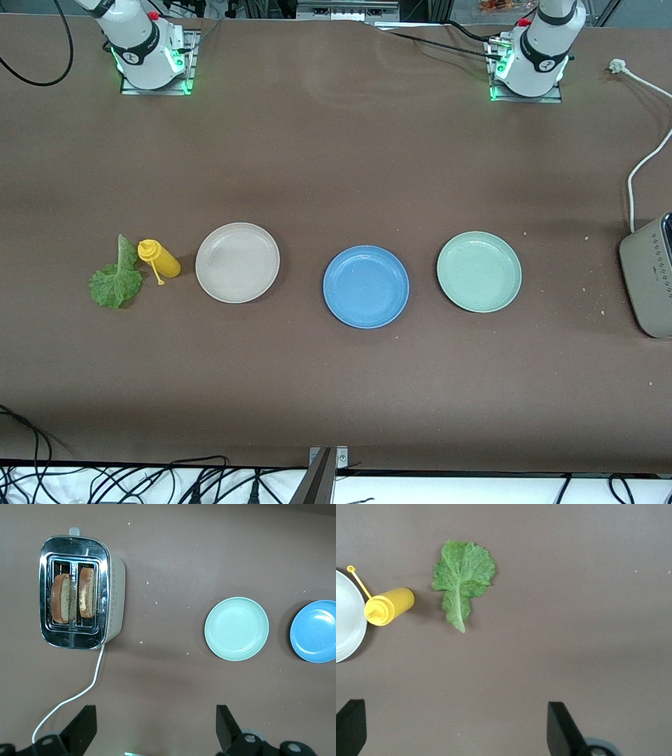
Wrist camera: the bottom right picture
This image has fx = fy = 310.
- Moving forward 230 mm along where it's aimed, does the hand stay short of the lettuce leaf at column 461, row 578?
= Yes
- How much further along its pointing direction must the tool tip go to reach the level of the yellow squeeze bottle at column 390, row 607 (millimeters)? Leave out the unit.
= 314
- Where does the yellow squeeze bottle at column 390, row 607 lie vertically with respect to the gripper's line of approach, according to the wrist camera (millimeters)? Leave out the unit. Use signs: + is down.
= -7
